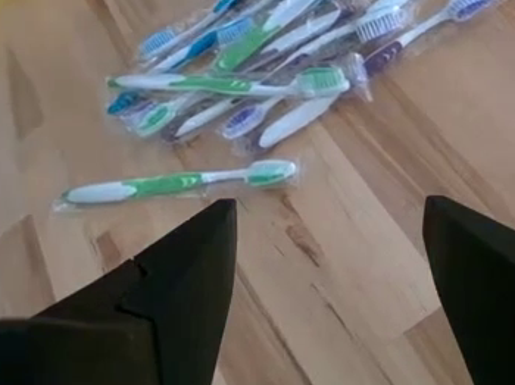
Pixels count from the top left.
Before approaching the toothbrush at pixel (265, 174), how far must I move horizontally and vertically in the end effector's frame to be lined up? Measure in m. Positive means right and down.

[-0.028, 0.074]

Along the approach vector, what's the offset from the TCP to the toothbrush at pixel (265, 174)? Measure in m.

0.175

